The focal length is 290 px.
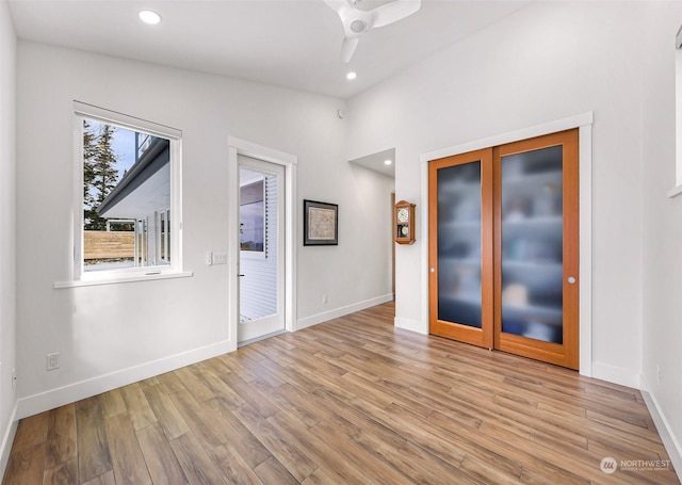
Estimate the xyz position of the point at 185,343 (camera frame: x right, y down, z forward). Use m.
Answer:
(-1.62, 1.06, 3.00)

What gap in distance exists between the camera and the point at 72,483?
5.13 ft

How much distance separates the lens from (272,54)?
3080 millimetres

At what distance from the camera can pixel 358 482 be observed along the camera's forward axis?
5.07ft

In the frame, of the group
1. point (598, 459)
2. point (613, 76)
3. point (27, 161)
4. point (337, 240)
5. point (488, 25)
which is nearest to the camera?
point (598, 459)

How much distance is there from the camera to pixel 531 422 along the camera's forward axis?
2.02 metres

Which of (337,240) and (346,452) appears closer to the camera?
(346,452)

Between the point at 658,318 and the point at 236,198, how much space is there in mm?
3875

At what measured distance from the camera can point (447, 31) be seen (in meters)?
3.22

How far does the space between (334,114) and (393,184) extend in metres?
1.96

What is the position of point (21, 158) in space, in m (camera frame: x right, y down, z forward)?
(-2.35, -0.62, 2.12)

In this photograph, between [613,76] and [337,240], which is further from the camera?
[337,240]

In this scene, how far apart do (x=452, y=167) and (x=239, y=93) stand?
2.76 metres

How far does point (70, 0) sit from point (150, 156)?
1252mm

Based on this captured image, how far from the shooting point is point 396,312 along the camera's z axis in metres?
4.16

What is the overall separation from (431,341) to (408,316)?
0.51 meters

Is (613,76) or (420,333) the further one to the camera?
(420,333)

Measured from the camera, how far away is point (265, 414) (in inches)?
85.1

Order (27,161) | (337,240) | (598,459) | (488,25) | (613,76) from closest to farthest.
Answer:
(598,459) → (27,161) → (613,76) → (488,25) → (337,240)

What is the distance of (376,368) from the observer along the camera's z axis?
2887 millimetres

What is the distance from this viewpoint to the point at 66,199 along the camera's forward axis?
7.57 ft

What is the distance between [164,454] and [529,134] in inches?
160

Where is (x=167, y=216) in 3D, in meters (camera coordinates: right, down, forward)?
(-1.82, -0.27, 3.01)
